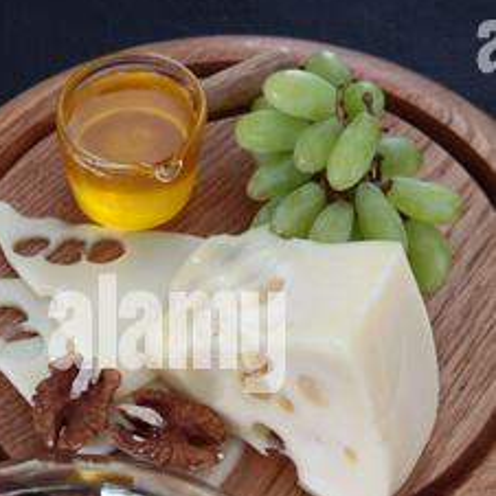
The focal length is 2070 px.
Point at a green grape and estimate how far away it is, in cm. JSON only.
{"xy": [354, 152], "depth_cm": 75.5}
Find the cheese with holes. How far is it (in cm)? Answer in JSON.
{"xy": [328, 363], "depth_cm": 71.3}
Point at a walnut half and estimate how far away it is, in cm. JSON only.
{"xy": [170, 431], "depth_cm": 74.5}
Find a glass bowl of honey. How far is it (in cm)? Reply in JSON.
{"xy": [132, 139], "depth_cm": 81.4}
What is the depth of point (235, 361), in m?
0.735
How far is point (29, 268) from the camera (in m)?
0.792
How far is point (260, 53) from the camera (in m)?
0.838
